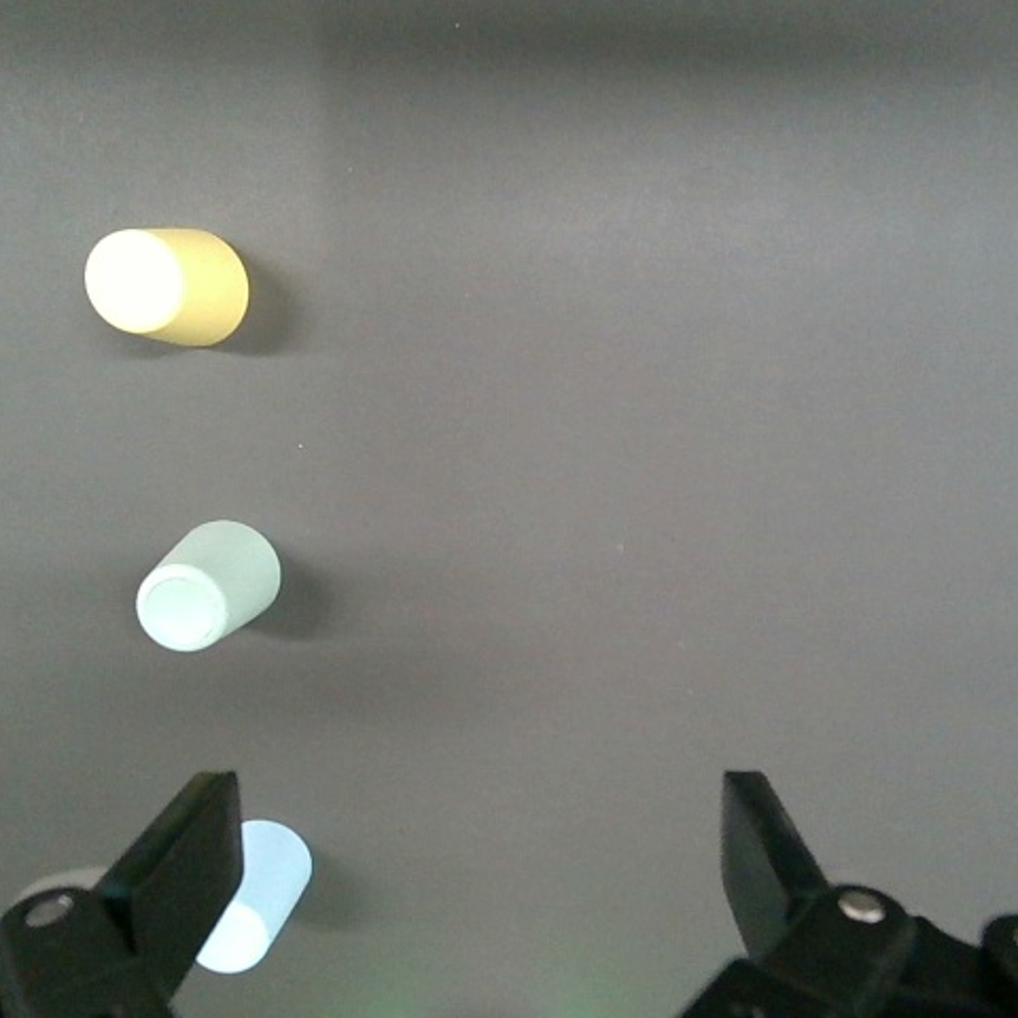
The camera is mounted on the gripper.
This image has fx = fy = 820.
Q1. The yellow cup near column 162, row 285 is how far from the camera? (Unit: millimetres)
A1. I'd estimate 459 millimetres.

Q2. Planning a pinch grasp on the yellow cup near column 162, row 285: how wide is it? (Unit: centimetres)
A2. 6.3 centimetres

